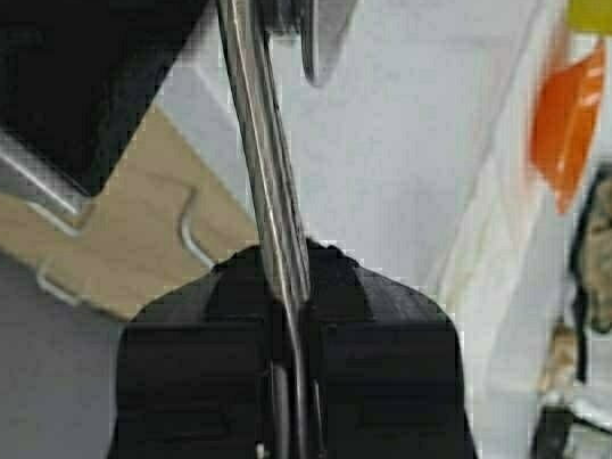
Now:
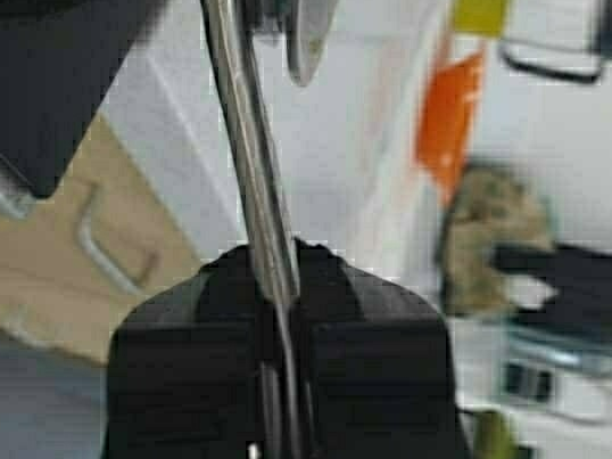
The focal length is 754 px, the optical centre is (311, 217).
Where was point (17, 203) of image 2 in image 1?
[70, 201]
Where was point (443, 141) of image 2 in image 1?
[561, 144]
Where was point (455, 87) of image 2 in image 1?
[574, 87]
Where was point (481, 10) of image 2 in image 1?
[600, 8]
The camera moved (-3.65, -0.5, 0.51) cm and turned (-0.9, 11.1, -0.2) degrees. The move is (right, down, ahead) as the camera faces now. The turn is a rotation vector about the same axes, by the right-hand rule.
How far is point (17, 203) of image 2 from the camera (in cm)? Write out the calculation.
Same point in image 1: (70, 201)
Lens distortion: small
Without the rotation = (70, 201) rotated by (0.9, -11.1, 0.2) degrees = (-104, 186)
Shift in x = -104 - 17 = -121 px
Pixels from centre = -104 - 311 = -415 px
Depth = (focal length * move right - pixels from centre * move ahead) / shift = (754 * (-3.65) - (-415) * 0.51) / (-121) = (-2752.1 - (-211.65)) / (-121) = -2540.45 / (-121) = 21.0 cm
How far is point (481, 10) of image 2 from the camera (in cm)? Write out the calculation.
Same point in image 1: (600, 8)
Lens distortion: small
Without the rotation = (600, 8) rotated by (0.9, -11.1, 0.2) degrees = (444, 7)
Shift in x = 444 - 481 = -37 px
Pixels from centre = 444 - 311 = 133 px
Depth = (focal length * move right - pixels from centre * move ahead) / shift = (754 * (-3.65) - 133 * 0.51) / (-37) = (-2752.1 - 67.83) / (-37) = -2819.93 / (-37) = 76.2 cm
